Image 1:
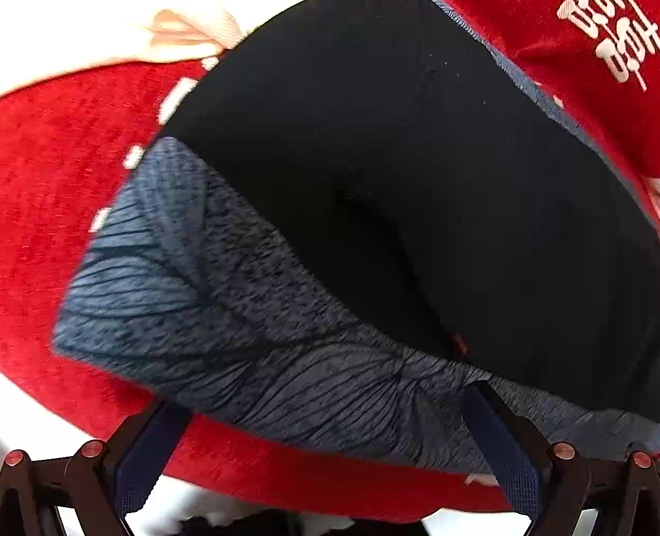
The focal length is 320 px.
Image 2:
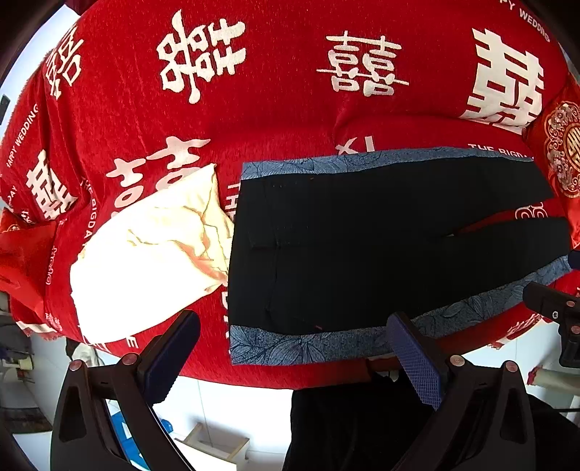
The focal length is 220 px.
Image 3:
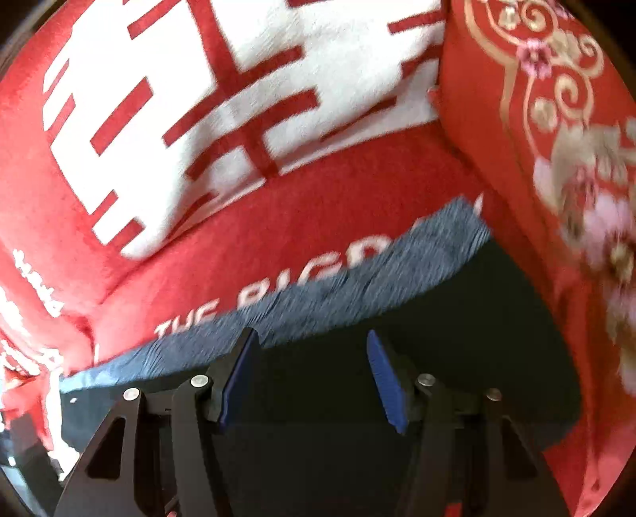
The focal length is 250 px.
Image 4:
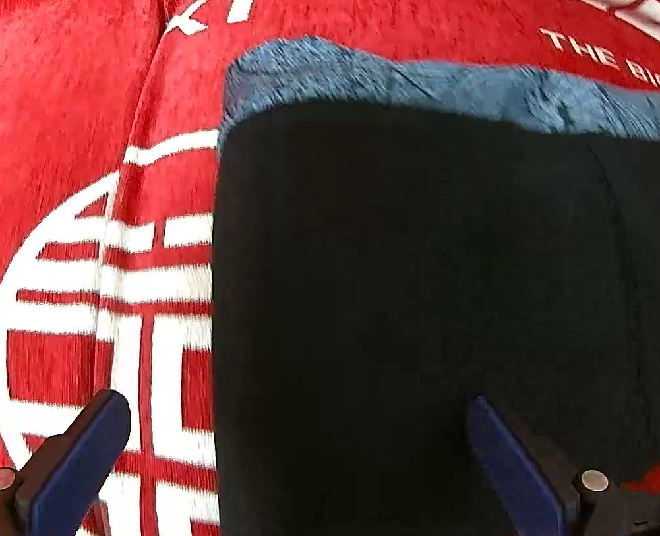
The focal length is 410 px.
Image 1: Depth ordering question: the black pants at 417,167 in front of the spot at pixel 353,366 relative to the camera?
No.
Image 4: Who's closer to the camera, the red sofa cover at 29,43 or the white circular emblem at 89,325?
The nearer one is the white circular emblem.
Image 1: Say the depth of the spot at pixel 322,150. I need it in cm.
Approximately 10.7 centimeters.
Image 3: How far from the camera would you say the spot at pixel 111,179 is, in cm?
Approximately 14.3 centimeters.
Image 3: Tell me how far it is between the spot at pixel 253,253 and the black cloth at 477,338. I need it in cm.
The distance is about 18.0 centimeters.
